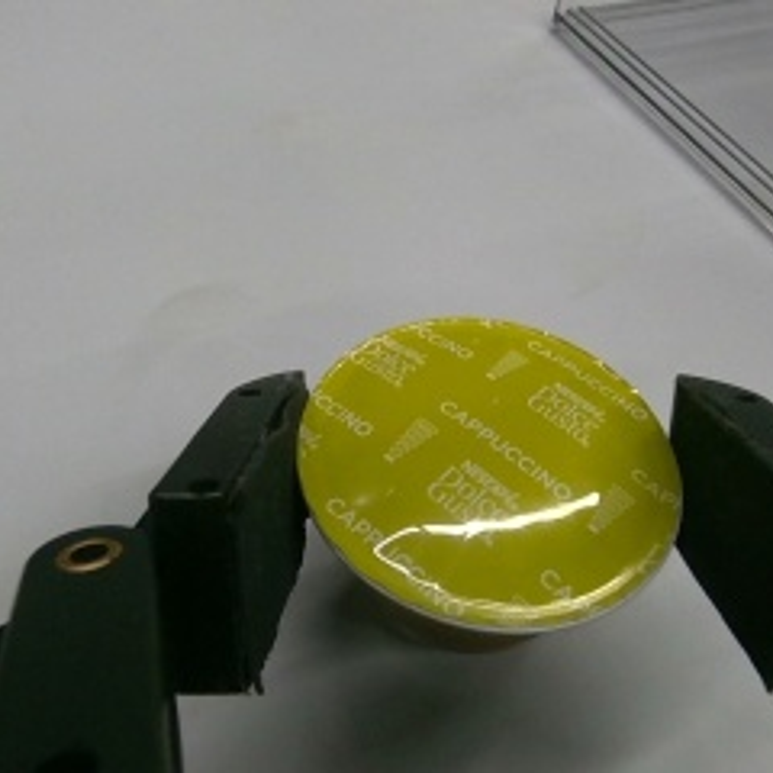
Depth reading at the yellow coffee capsule?
~0.092 m.
How wide do my fingers need to spread to hold the yellow coffee capsule?
~0.051 m.
